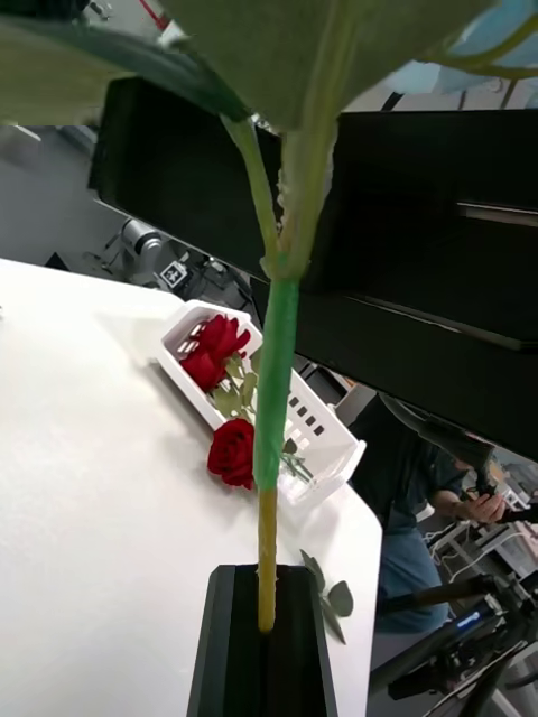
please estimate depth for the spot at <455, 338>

Around 0.096 m.

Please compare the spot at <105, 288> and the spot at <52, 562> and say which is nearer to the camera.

The spot at <52, 562> is nearer the lens.

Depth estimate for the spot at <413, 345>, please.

It's 0.104 m away.

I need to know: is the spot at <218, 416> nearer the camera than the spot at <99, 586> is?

No

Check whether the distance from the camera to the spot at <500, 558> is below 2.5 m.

No

